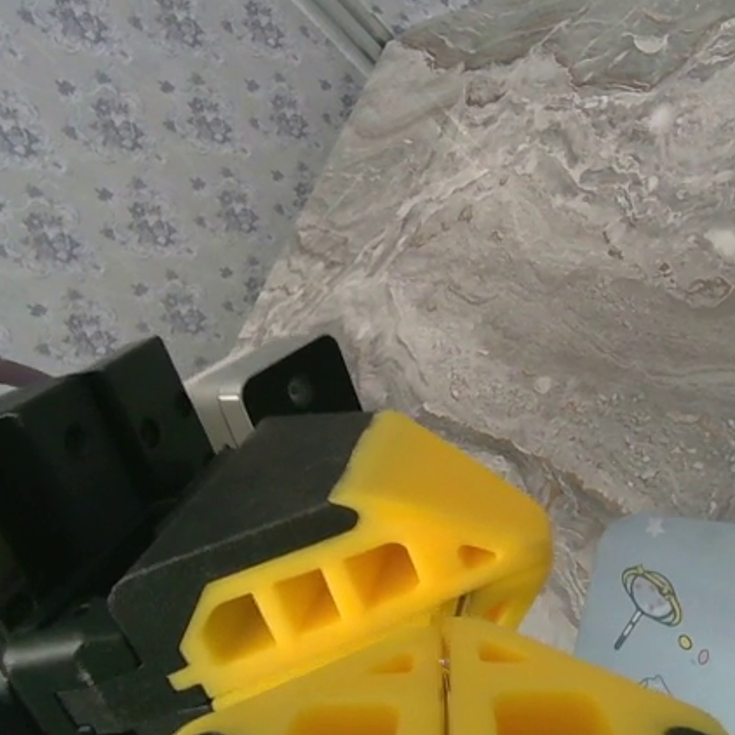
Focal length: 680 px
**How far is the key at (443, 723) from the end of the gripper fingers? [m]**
0.027

